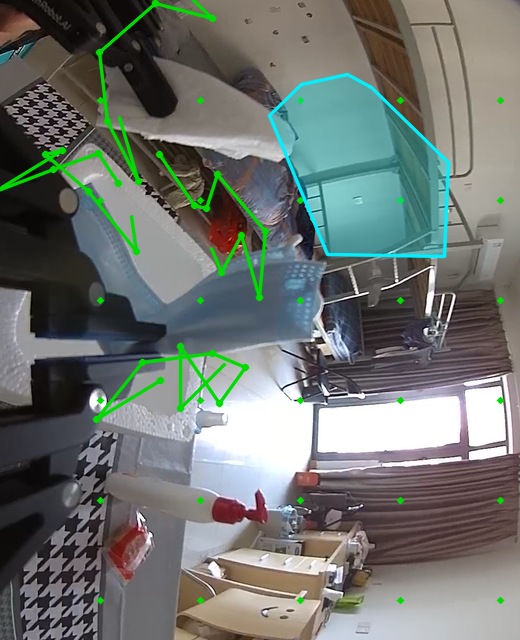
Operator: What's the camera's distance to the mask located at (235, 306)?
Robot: Approx. 10 cm.
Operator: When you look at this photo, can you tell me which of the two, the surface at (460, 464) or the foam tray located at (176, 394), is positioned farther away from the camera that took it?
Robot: The surface at (460, 464).
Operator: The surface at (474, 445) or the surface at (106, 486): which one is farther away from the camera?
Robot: The surface at (474, 445).
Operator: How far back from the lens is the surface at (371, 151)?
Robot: Approx. 212 cm.
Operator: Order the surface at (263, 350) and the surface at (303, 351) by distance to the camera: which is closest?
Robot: The surface at (263, 350).
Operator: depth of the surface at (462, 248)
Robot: Approx. 167 cm.
